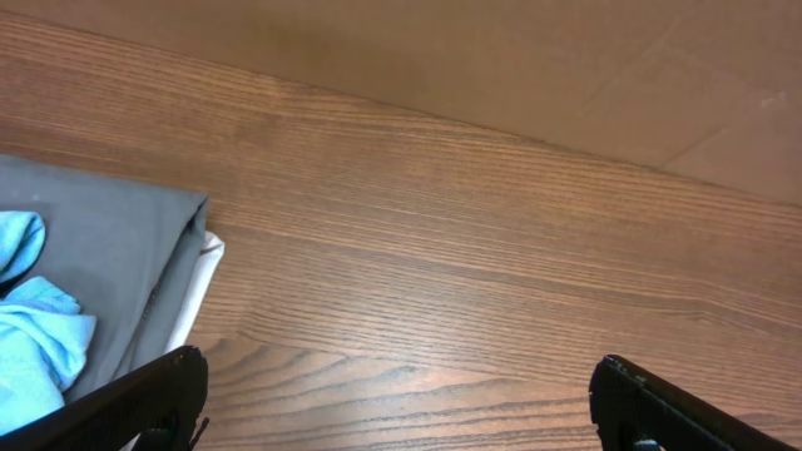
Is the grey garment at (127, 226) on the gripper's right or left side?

It's left for the grey garment at (127, 226).

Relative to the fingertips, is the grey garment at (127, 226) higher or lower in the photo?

The grey garment at (127, 226) is higher in the photo.

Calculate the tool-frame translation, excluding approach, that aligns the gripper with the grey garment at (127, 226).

It's 16.7cm to the left and 3.5cm down in the gripper's frame.

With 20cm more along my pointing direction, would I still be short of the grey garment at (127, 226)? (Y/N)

N.

